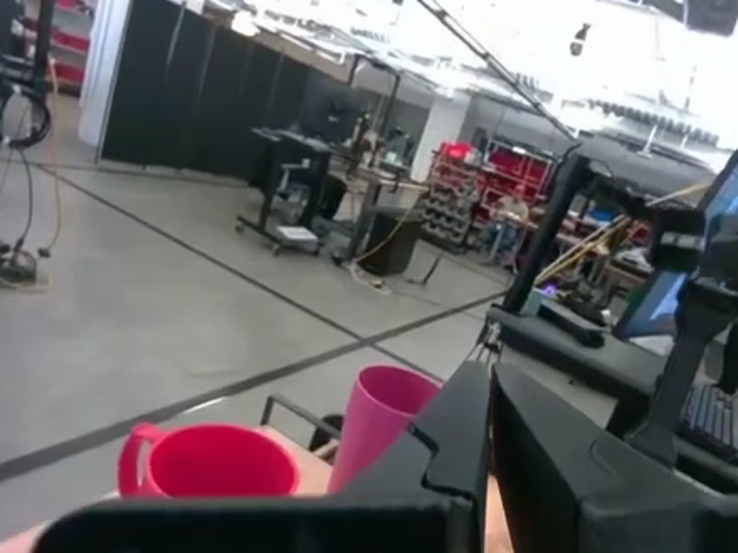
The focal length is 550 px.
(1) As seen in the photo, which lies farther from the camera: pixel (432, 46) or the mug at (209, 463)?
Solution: Pixel (432, 46)
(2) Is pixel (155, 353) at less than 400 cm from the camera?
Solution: Yep
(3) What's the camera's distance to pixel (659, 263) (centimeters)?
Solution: 47.8 cm
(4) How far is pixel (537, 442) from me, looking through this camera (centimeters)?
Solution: 6.9 cm
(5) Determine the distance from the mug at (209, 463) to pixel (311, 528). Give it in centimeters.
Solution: 38.1 cm
